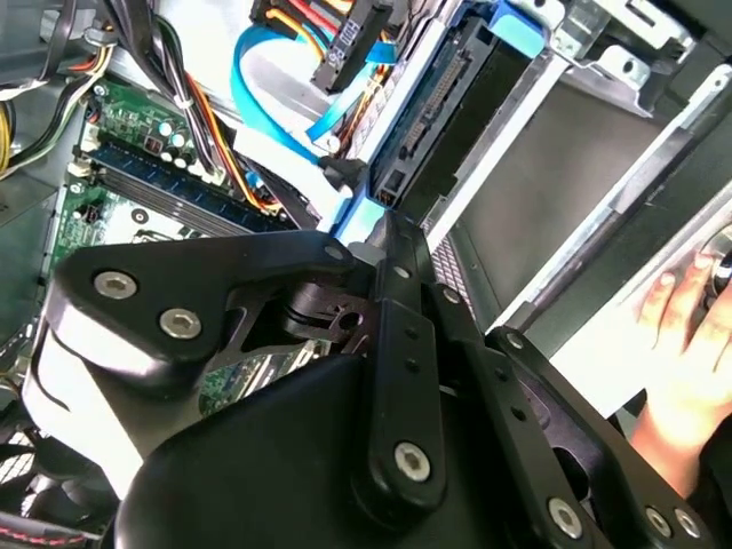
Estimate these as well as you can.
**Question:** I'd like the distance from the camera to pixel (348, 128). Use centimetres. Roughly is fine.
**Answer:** 23 centimetres

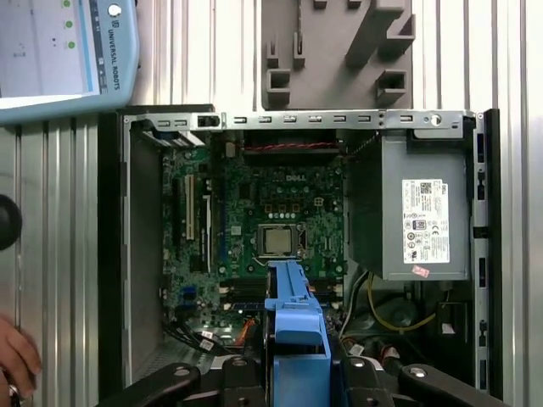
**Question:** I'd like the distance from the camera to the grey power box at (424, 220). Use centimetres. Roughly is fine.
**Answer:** 31 centimetres

